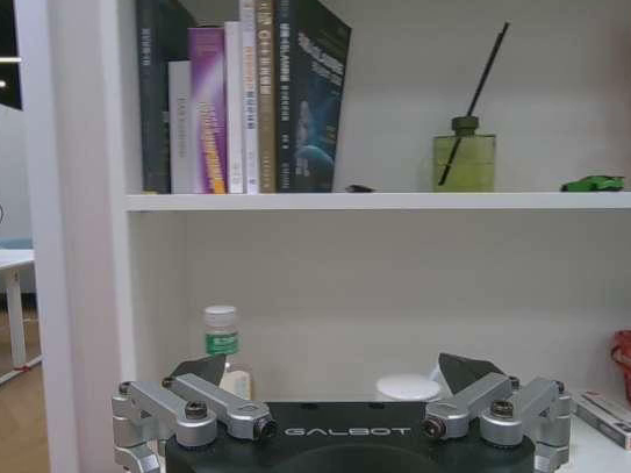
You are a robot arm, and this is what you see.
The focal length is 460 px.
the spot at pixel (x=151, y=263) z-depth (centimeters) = 60.1
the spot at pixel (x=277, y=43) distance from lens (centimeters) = 55.8
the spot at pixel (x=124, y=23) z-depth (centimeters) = 53.1
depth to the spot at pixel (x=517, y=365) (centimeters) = 78.8
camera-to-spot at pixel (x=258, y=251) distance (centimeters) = 77.0
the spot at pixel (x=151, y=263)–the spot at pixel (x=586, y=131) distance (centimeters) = 71.1
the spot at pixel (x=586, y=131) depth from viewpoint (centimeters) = 76.2
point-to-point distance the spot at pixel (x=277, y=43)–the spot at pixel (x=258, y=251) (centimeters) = 33.7
